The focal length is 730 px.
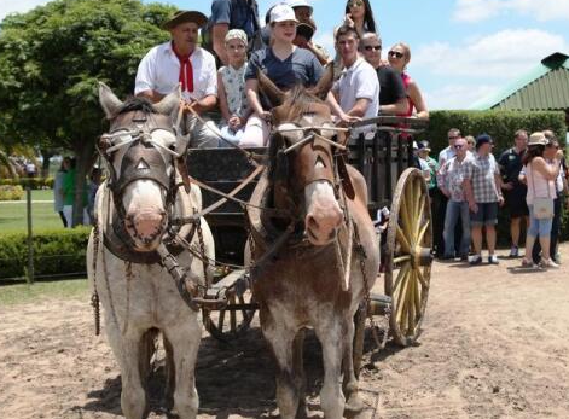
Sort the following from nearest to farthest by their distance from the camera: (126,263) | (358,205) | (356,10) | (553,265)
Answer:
(126,263), (358,205), (356,10), (553,265)

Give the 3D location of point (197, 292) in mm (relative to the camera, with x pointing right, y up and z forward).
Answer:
(-479, -459, 4042)

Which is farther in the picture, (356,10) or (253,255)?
(356,10)

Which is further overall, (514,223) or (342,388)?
(514,223)

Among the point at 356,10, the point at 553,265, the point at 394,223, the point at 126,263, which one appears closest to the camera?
the point at 126,263

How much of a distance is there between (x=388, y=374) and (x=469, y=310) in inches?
102

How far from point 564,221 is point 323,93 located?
1121 cm

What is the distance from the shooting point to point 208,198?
5401 millimetres

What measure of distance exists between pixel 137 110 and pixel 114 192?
1.75 feet

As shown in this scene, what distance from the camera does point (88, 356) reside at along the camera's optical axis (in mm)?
6759

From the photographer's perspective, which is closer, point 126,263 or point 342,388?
point 126,263

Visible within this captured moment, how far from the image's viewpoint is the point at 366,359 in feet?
20.4

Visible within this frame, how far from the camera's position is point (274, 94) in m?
3.99

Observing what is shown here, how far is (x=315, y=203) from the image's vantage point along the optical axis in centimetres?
340

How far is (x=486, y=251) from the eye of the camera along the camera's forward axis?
12892 millimetres

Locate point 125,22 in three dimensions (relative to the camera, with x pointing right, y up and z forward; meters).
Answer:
(-4.31, 5.07, 19.91)

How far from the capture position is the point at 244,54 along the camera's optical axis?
18.8 ft

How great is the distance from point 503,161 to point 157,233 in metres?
10.0

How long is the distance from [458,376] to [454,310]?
2534 mm

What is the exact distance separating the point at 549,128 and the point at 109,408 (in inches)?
505

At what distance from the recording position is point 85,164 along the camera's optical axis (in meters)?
20.7

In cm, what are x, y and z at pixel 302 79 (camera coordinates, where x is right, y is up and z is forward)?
(13, 90, 503)

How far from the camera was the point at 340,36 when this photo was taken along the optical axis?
567 centimetres
